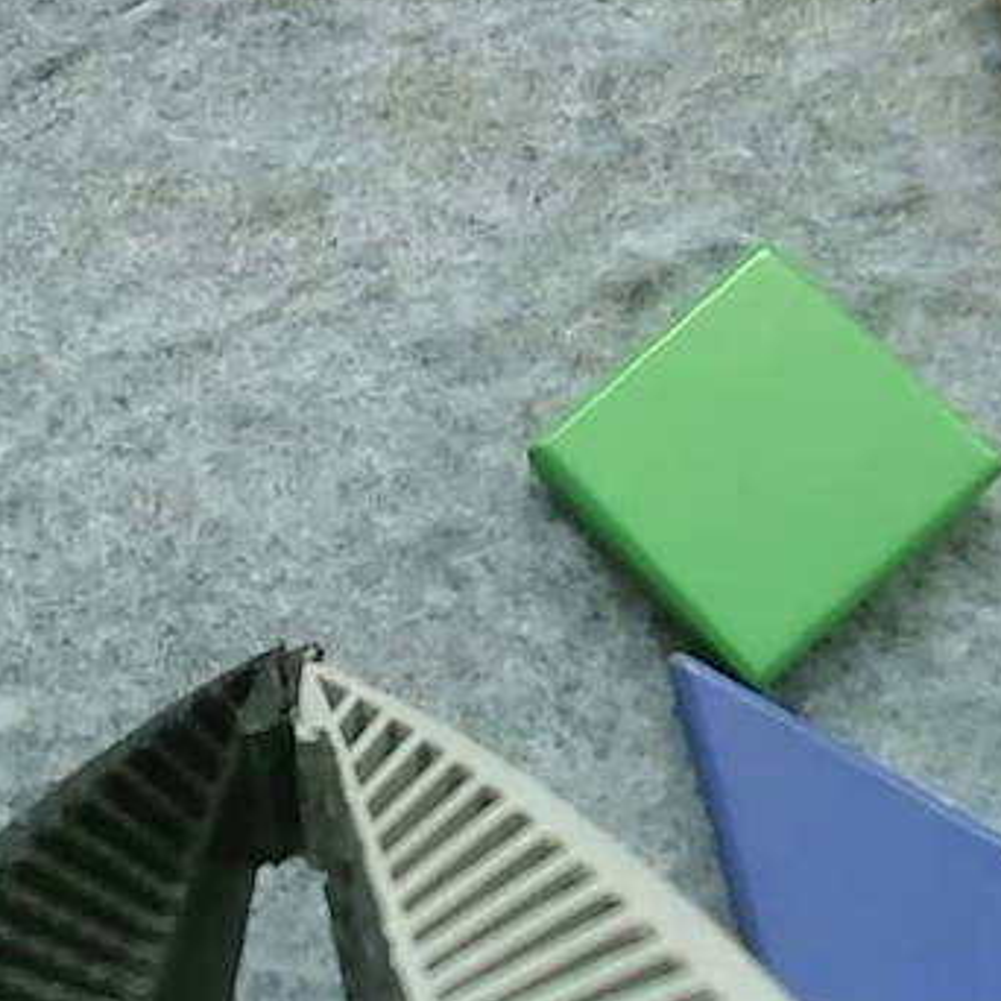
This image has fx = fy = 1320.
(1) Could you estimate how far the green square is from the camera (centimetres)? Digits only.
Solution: 13.7
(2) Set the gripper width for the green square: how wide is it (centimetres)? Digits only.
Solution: 3.5
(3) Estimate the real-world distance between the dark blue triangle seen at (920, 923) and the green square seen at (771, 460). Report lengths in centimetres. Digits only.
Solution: 4.7
